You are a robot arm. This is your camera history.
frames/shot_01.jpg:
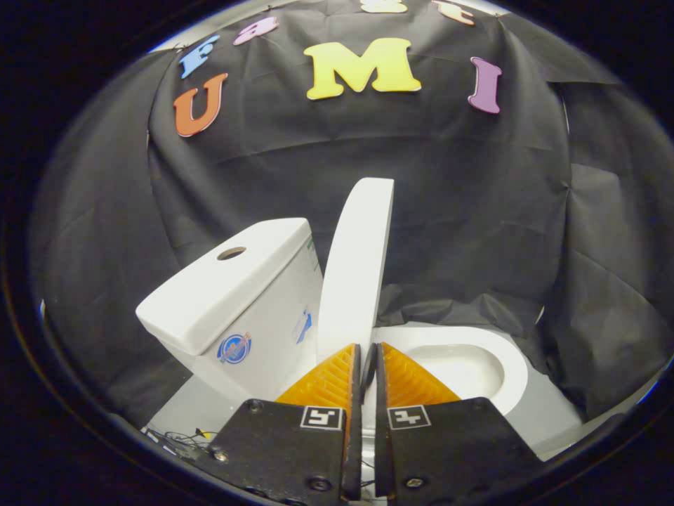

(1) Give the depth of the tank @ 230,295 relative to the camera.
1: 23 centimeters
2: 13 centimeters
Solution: 1
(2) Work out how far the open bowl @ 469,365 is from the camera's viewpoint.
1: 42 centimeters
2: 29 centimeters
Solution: 1
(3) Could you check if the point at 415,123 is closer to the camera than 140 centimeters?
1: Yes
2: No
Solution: 1
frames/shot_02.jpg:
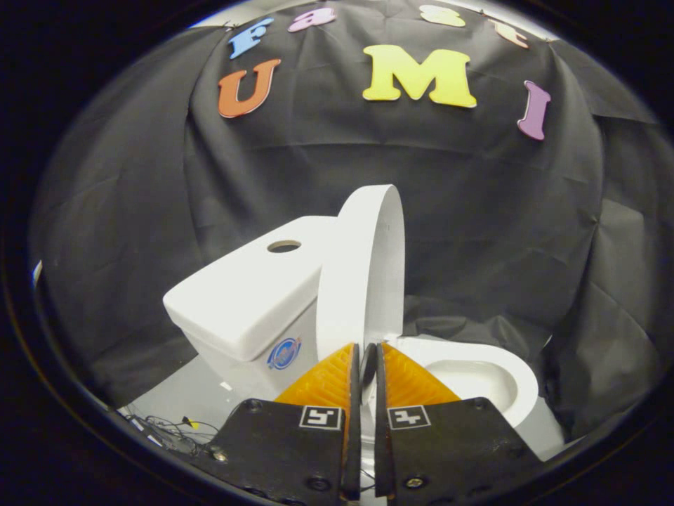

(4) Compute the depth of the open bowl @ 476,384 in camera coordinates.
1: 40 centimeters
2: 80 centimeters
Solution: 1
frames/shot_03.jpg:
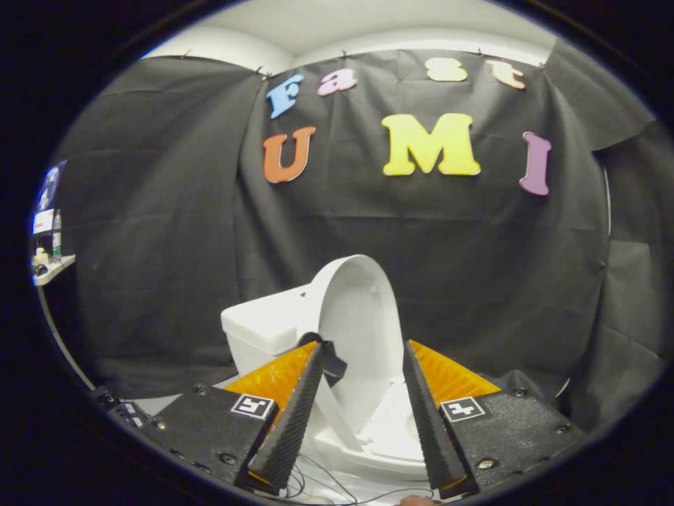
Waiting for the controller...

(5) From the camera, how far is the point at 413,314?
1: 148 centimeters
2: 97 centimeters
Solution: 2
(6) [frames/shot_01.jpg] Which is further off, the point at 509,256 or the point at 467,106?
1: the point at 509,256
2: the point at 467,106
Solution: 1
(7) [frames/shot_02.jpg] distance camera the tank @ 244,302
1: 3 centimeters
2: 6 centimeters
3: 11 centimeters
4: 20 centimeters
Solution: 4
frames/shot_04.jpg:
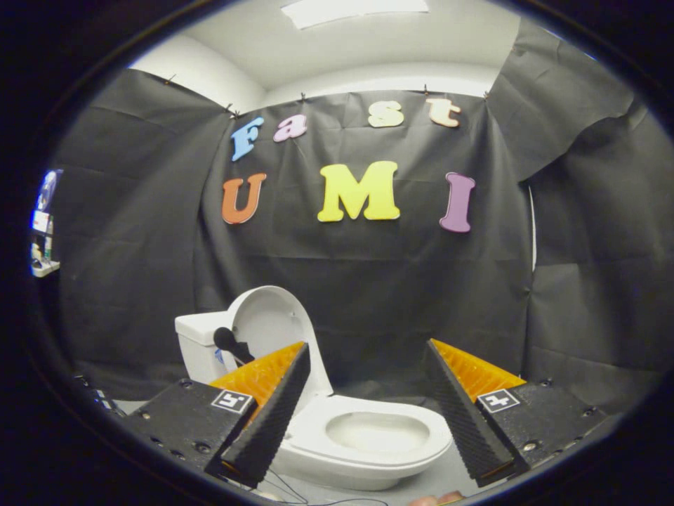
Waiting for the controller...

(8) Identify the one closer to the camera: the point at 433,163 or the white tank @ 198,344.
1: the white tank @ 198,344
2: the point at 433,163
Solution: 1
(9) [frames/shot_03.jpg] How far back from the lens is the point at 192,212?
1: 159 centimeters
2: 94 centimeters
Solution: 2
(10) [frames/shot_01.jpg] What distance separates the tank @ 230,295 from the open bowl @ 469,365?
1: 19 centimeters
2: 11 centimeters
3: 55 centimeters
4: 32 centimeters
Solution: 3
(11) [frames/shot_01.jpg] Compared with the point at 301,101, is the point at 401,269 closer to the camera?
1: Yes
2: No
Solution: 2
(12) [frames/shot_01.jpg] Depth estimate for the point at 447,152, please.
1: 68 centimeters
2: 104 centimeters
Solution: 1
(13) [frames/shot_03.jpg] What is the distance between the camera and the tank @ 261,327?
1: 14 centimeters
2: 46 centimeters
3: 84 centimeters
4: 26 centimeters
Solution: 4
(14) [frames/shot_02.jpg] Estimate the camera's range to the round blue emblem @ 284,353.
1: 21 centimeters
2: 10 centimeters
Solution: 1
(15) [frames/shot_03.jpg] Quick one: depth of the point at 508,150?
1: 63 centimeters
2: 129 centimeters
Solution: 1
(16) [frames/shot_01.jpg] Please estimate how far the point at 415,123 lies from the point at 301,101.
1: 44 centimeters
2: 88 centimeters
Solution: 1
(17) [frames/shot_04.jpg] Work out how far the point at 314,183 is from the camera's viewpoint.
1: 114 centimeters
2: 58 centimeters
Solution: 1
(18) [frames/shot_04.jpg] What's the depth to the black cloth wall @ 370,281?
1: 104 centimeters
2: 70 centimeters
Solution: 1
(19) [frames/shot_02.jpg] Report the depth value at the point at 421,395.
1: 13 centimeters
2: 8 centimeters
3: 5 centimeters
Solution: 2
